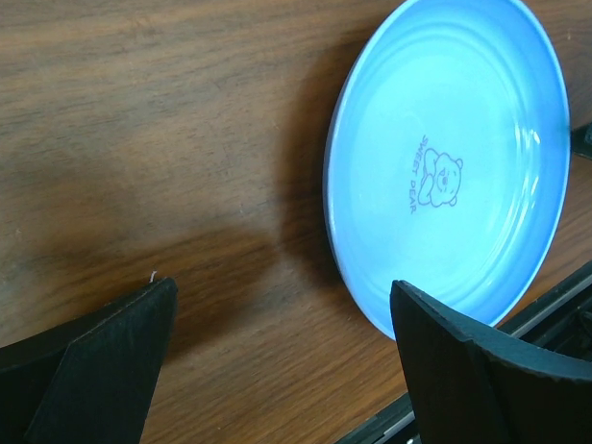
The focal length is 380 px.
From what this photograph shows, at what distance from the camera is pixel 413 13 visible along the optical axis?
0.581ft

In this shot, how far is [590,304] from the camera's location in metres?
0.36

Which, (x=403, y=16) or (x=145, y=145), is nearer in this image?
(x=145, y=145)

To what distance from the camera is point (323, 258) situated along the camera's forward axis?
19.8 centimetres

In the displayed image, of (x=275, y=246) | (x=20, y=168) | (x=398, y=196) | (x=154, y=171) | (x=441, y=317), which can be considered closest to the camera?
(x=441, y=317)

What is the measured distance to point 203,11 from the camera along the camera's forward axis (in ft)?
0.50

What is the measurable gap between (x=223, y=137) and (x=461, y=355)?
125mm

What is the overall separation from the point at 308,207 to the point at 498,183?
14.6 centimetres

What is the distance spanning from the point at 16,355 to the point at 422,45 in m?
0.21

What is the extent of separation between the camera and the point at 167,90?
0.492 feet

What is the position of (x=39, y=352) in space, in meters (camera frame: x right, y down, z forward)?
(-0.054, 0.027, 0.078)

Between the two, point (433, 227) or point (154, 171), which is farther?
point (433, 227)

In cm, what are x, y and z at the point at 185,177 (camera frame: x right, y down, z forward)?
(-4.6, -1.9, 15.8)

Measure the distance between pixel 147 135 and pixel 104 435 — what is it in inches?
4.10

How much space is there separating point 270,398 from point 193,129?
14.0 cm

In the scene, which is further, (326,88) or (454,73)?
(454,73)

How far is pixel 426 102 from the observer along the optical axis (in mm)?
211

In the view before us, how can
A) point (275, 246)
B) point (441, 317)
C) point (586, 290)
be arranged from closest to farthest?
point (441, 317), point (275, 246), point (586, 290)

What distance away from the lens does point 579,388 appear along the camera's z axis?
47mm

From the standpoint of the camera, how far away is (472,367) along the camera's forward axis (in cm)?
7.7

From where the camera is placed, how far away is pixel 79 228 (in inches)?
5.58

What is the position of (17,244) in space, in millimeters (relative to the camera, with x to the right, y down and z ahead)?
(-99, 8, 133)

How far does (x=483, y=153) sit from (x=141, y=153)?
0.21 m
